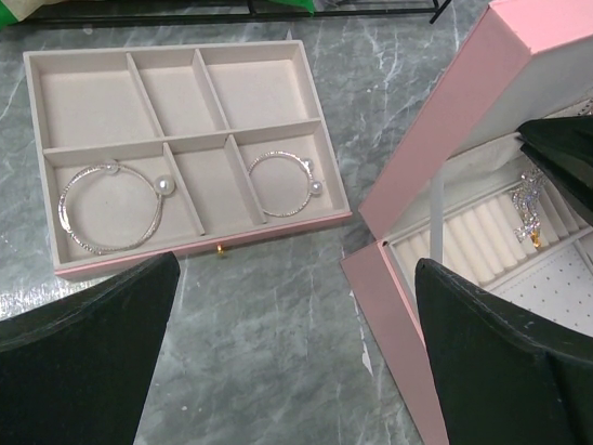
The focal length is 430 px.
- Guess how far the point at (66, 352) is from the lens. Report lengths in centimeters. No need to be exact.
- roughly 9 cm
- What's the range from the camera to the point at (210, 74)? Report lengths in centimeters. No need to be exact.
- roughly 37 cm
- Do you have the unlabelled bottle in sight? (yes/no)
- no
